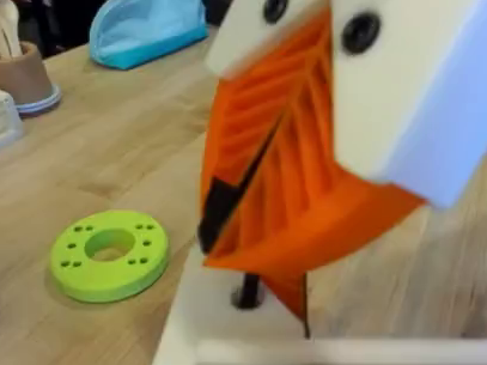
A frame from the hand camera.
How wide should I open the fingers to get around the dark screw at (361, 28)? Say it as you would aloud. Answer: one centimetre
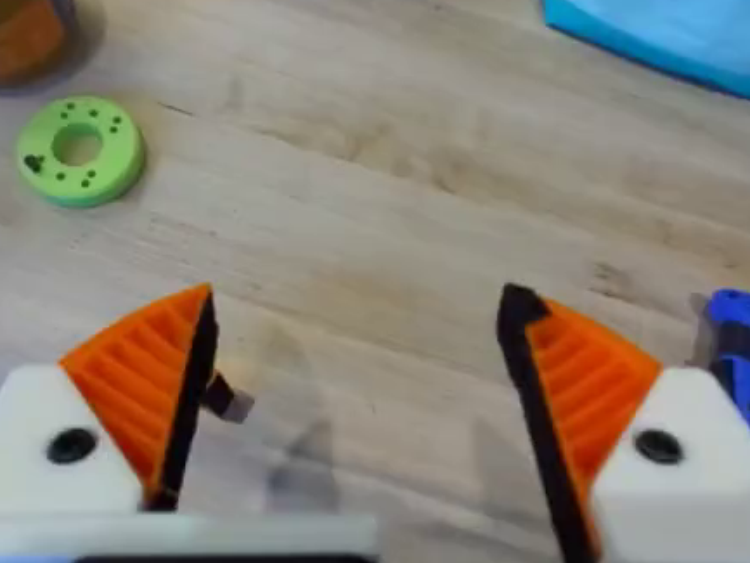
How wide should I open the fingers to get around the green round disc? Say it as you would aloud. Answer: nine centimetres
